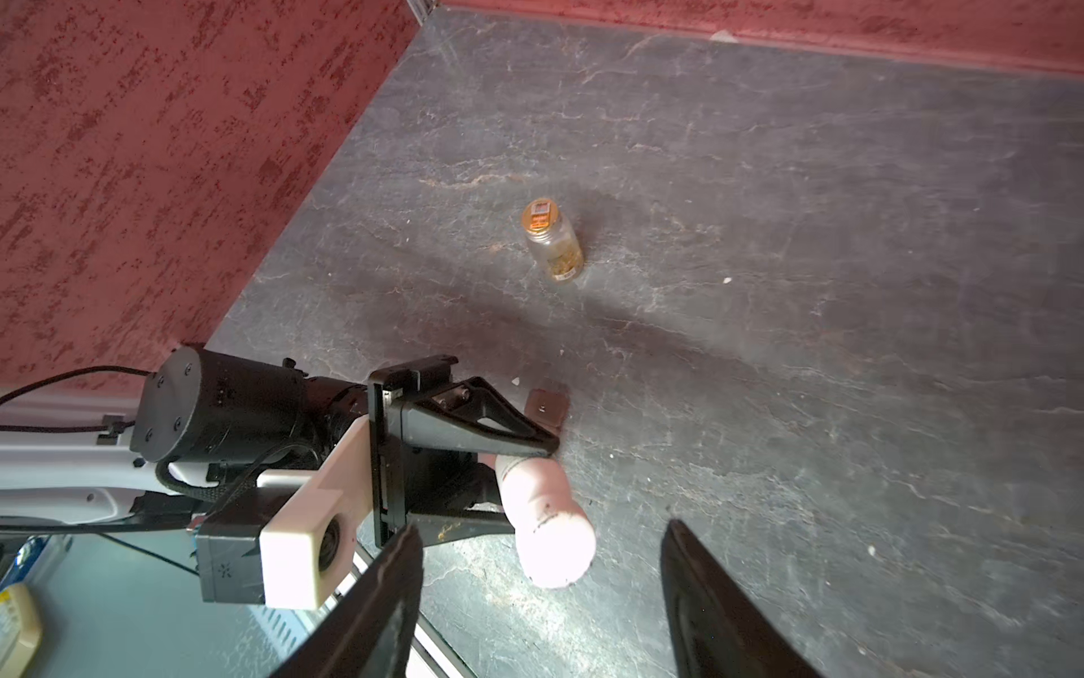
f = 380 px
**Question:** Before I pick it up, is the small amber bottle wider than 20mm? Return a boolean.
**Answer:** true

